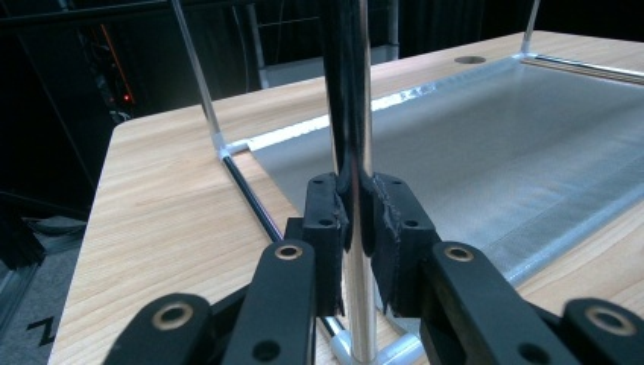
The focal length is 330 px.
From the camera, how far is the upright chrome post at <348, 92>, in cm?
8.0 cm
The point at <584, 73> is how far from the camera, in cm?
44.9 cm
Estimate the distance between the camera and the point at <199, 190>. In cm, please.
29.6 cm
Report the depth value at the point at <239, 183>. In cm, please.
29.4 cm
